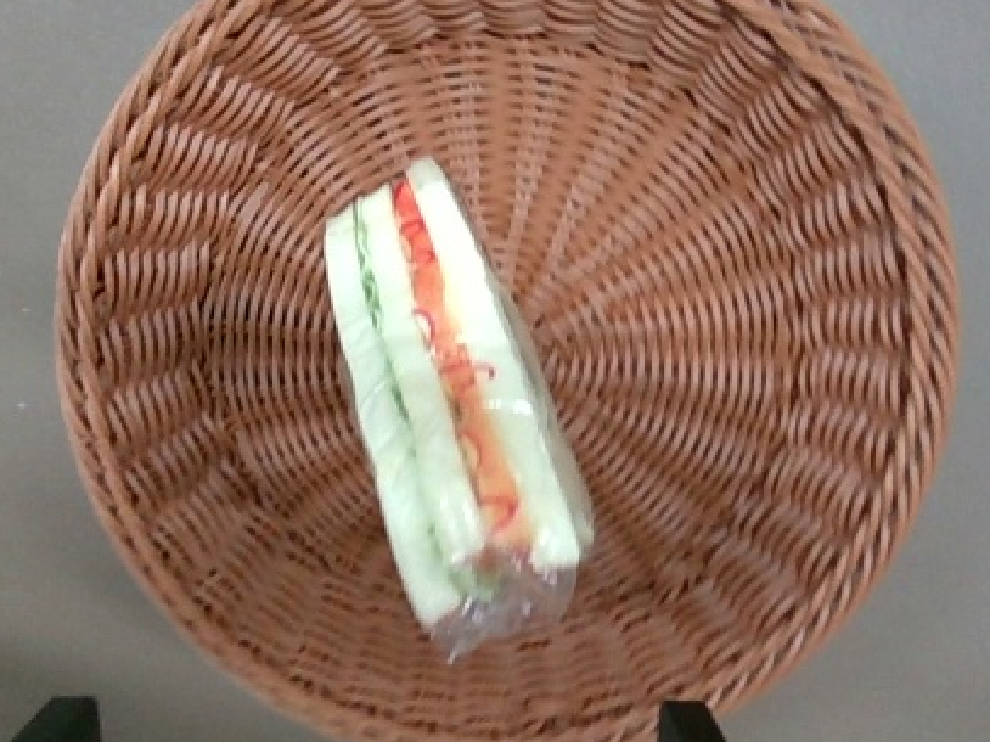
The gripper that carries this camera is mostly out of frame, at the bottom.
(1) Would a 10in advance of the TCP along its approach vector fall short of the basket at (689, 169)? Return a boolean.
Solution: false
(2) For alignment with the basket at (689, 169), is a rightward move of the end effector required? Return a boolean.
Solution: true
